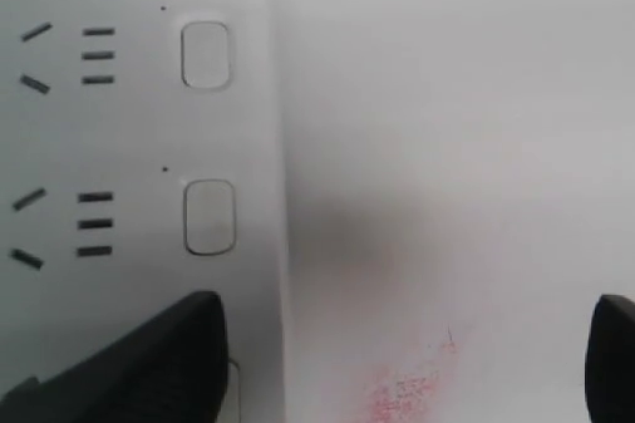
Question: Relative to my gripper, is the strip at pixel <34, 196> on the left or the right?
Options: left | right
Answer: left

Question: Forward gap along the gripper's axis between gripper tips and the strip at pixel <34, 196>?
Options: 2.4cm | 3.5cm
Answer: 3.5cm

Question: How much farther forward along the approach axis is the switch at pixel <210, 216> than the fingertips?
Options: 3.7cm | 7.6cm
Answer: 3.7cm

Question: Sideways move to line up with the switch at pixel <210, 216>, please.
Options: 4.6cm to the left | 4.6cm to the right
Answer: 4.6cm to the left

